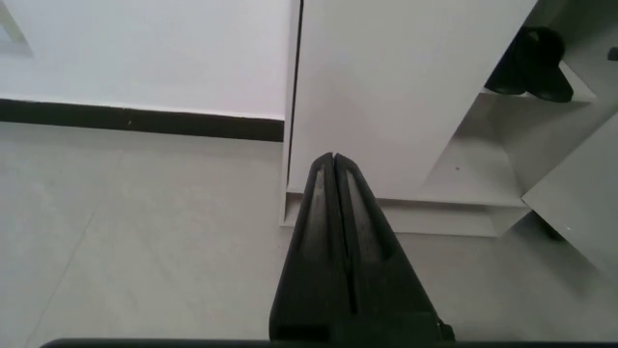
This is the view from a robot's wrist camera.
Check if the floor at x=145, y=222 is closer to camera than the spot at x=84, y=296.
No.

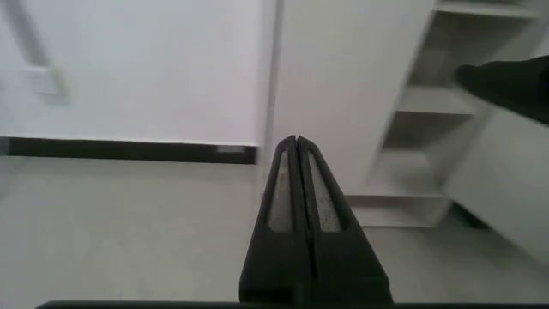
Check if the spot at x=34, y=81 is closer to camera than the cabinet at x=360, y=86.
No.

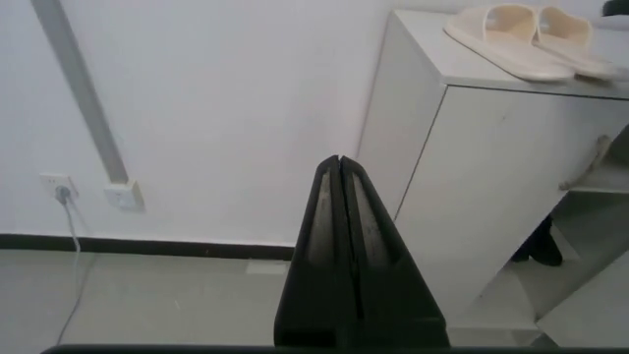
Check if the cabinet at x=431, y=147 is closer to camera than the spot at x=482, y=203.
Yes.

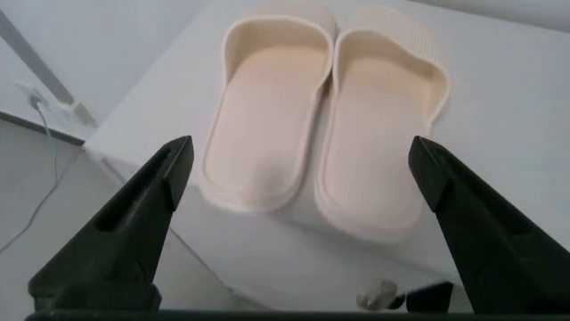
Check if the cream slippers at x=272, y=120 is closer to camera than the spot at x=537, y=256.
No.

